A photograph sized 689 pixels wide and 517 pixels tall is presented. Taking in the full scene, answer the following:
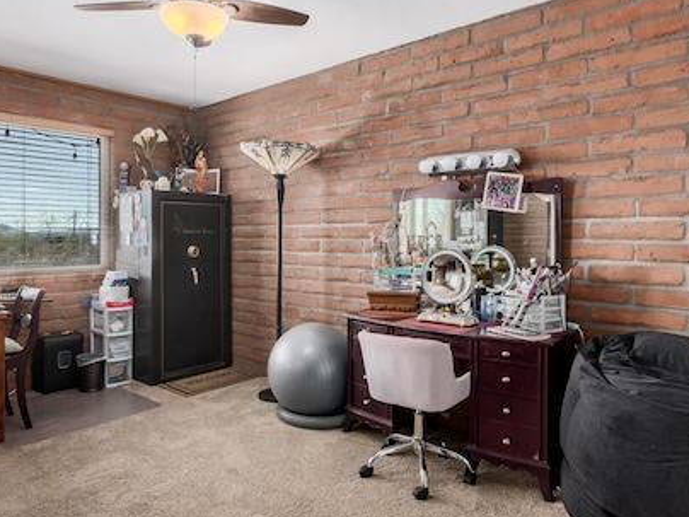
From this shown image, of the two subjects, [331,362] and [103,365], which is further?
[103,365]

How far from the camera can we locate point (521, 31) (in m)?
3.05

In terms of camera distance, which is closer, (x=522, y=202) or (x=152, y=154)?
(x=522, y=202)

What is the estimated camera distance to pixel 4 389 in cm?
316

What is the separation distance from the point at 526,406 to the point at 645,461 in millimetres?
609

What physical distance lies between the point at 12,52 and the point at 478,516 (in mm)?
4074

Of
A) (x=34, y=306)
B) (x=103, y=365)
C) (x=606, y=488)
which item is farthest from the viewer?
(x=103, y=365)

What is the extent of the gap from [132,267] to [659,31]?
13.1 ft

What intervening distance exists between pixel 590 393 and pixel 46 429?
124 inches

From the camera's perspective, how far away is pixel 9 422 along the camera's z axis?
11.4ft

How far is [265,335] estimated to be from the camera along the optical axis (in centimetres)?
464

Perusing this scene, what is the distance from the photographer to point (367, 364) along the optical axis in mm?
2688

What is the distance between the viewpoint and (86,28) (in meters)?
3.19

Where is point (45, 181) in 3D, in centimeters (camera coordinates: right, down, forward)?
(-251, -64, 430)

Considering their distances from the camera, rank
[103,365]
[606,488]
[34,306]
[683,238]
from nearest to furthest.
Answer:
[606,488], [683,238], [34,306], [103,365]

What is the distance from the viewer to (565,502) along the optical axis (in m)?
2.46

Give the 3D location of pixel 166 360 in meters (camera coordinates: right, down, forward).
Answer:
(-1.48, 0.84, 4.38)

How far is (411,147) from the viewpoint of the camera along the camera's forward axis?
360 cm

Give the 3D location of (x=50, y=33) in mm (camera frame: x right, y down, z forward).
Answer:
(-1894, -1449, 3265)

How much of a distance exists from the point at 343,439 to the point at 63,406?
6.80ft

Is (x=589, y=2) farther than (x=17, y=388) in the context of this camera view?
No

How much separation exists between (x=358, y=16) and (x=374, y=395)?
2165 mm

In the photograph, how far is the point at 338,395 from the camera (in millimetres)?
3436
